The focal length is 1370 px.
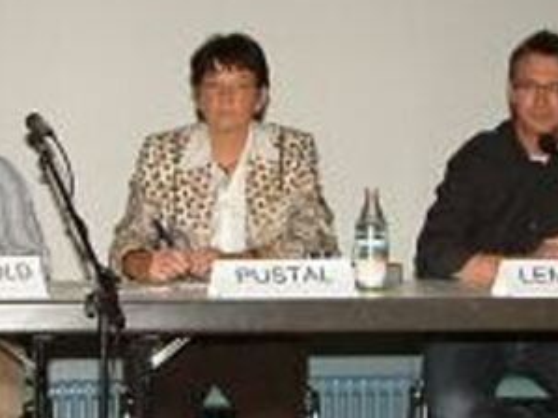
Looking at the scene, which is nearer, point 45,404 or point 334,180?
point 45,404

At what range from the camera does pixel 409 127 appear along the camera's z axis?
4.45 m

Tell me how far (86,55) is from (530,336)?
5.47ft

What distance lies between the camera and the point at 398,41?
14.6 feet

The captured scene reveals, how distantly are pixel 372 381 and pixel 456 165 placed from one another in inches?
40.4

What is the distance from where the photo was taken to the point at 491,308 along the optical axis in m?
2.74

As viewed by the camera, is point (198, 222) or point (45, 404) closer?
point (45, 404)

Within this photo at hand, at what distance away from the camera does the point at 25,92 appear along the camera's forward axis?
4.29 m

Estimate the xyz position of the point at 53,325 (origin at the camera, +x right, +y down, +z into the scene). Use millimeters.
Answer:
(-434, 224, 2621)

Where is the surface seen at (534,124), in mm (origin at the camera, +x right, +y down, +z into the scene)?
(666, -221, 3618)

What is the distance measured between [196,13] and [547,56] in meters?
1.27

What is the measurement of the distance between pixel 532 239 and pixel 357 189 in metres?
0.86

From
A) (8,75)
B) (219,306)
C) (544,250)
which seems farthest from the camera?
(8,75)

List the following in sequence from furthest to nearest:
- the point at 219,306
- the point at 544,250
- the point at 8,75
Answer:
the point at 8,75, the point at 544,250, the point at 219,306

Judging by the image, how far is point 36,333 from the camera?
2.66 m

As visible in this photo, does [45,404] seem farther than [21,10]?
No

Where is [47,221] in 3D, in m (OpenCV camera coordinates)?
(-0.73, 0.04, 4.32)

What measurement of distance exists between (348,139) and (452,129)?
342 millimetres

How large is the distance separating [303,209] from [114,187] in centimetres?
94

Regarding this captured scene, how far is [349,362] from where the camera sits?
14.8ft

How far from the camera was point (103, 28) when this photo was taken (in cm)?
432

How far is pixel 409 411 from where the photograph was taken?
4213 mm

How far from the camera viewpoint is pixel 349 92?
4419 mm
